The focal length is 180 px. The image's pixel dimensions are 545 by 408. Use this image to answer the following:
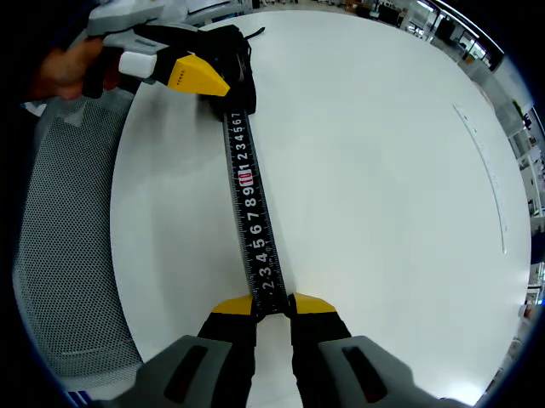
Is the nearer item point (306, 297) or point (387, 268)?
point (306, 297)

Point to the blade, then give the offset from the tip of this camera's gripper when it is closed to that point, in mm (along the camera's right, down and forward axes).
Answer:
[253, 221], offset (-19, -54, -6)

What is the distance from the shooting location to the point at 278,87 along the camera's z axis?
6.70 inches

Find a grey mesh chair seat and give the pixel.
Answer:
(64, 246)

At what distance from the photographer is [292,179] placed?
145 mm

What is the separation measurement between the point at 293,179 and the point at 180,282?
13.0cm

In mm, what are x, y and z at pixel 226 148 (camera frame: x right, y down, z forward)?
(-39, -49, 133)

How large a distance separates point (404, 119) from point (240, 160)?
19.9cm

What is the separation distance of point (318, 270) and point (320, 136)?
11.7cm

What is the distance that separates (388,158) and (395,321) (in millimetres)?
157

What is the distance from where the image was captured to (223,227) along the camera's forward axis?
0.455ft

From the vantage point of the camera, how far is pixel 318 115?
159 millimetres

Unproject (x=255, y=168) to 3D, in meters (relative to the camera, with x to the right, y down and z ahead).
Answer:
(-0.015, -0.030, 0.129)

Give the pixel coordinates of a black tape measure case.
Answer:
(228, 53)

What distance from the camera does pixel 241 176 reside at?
0.126 m

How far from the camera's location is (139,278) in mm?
131

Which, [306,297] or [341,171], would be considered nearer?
[306,297]

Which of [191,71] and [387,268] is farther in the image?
[387,268]

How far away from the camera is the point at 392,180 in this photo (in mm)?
142

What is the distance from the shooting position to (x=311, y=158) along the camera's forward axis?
0.148 m
